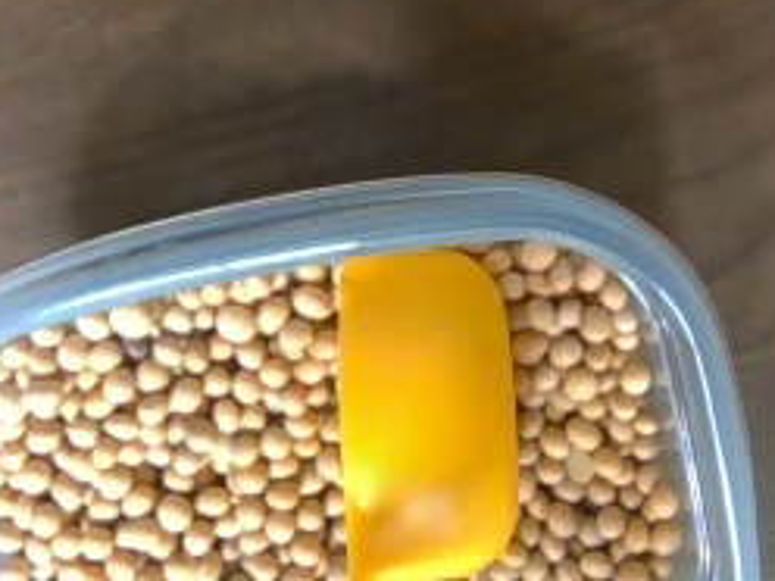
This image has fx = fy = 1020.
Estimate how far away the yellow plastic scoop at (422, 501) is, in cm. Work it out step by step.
True size ≈ 3.1 cm
Edges: (349, 505), (518, 497)
Size in pixels = √((518 − 349)² + (505 − 497)²) = 169 px
Distance from the camera = focal length × true size ÷ size in pixels = 1020 × 3.1 ÷ 169 = 18.7 cm
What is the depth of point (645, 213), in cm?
25.3
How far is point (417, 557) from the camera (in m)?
0.182
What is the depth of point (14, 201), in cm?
25.5
